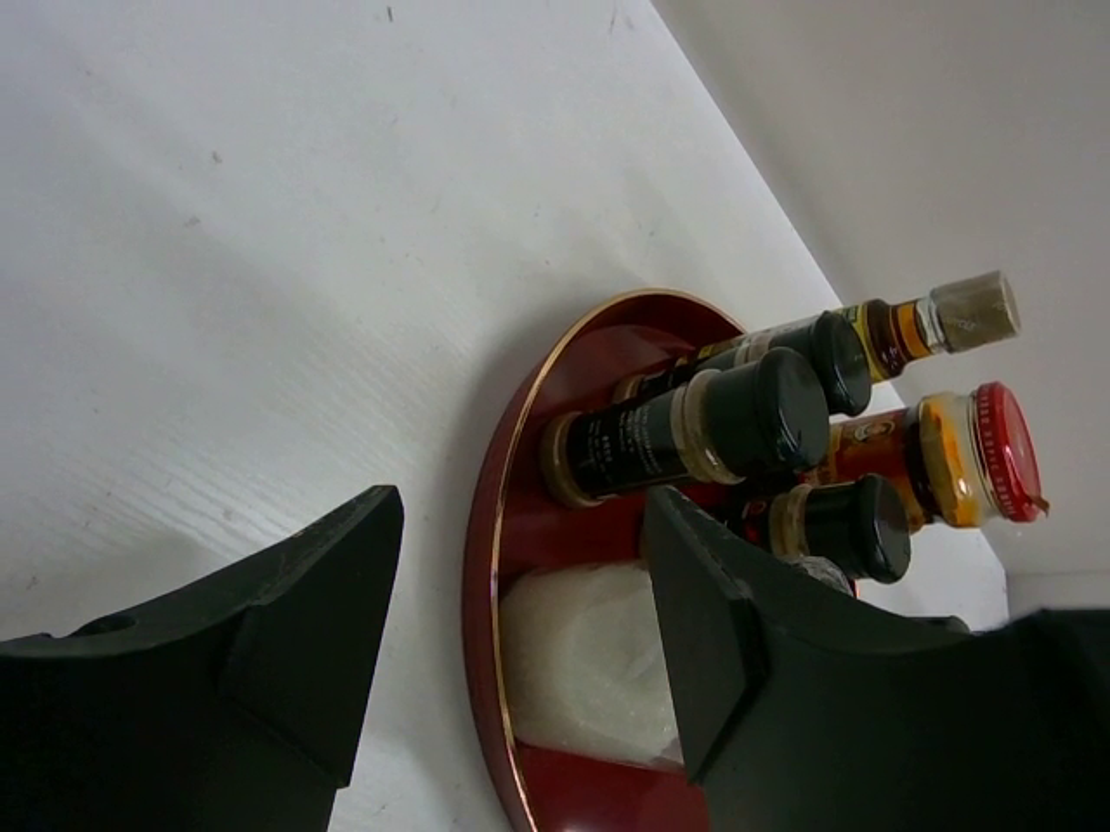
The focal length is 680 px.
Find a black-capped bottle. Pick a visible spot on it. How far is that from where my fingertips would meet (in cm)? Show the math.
Where the fingertips would meet: at (520, 501), depth: about 14.9 cm
Black-capped bottle: at (731, 425), depth: about 21.4 cm
Ahead = object depth - fingertip depth = 21.4 - 14.9 = 6.5 cm
Right of the fingertips: about 6.4 cm
Down from the fingertips: about -1.7 cm
Straight-line distance = sqrt(ahead^2 + right^2 + down^2) = sqrt(6.5^2 + 6.4^2 + (-1.7)^2) = 9.3 cm
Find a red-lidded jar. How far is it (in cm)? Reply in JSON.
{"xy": [958, 458], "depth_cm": 29.5}
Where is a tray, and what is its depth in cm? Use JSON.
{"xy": [548, 789], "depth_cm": 24.5}
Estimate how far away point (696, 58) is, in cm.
48.0
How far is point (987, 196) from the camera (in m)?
0.493
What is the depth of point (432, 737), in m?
0.220
